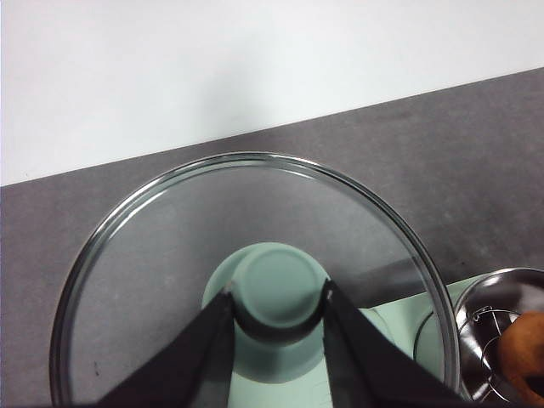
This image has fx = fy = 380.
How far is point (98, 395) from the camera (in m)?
0.398
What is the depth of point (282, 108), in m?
0.584
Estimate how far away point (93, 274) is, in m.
0.157
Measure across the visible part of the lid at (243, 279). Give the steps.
True span ≈ 14.9 cm
Edges: (68, 279), (439, 279)
Apparent span = 439 - 68 = 371 px
